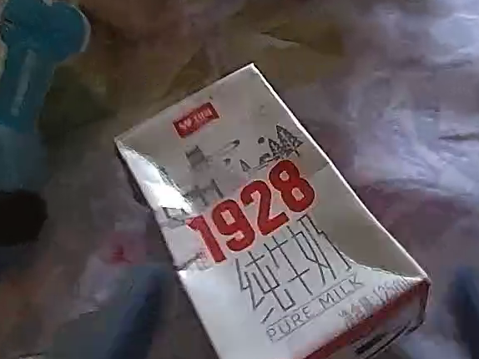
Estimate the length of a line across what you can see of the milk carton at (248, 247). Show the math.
Actual size ~ 4.2 cm
Edge pixels: (181, 285), (351, 191)
Apparent size = sqrt((351 - 181)**2 + (285 - 191)**2) = 194 px
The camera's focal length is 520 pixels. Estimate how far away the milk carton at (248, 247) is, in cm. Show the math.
Distance from the camera = focal length * actual size / apparent size = 520 * 4.2 / 194 = 11.3 cm
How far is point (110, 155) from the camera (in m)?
0.177
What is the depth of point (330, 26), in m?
0.191
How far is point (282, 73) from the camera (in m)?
0.180
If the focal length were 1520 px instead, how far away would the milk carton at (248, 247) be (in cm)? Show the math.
Distance from the camera = focal length * actual size / apparent size = 1520 * 4.2 / 194 = 32.9 cm
